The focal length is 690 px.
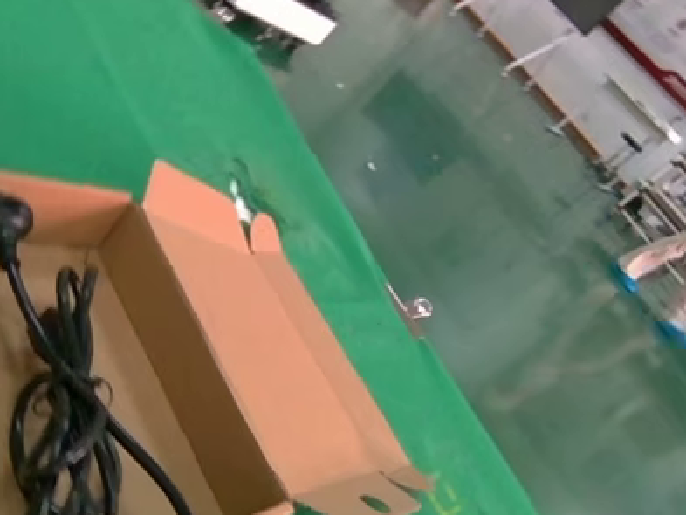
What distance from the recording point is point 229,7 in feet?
9.790

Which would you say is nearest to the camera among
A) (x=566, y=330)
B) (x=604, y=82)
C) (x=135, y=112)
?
(x=135, y=112)

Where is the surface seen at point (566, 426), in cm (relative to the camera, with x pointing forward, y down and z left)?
(302.1, 73.3, -96.5)

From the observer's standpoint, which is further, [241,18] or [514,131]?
[514,131]

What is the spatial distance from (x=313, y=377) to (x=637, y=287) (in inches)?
209.70

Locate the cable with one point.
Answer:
(63, 395)

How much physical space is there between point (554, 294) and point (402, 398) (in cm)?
364.2

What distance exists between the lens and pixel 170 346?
17.96 inches

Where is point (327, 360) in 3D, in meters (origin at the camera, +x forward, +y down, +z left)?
(0.614, 0.092, 0.015)

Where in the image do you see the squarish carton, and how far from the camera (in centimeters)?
[248, 344], 51.8 centimeters

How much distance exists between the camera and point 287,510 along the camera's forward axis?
1.289 ft

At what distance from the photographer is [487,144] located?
16.920 ft

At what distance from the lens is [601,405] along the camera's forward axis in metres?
3.454

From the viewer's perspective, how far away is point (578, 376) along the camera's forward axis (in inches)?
138.61

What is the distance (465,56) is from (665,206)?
2213mm

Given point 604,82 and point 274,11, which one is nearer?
point 274,11

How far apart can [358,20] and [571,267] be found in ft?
7.528

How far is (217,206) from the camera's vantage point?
1.972 feet

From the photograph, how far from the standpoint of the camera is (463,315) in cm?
305.2
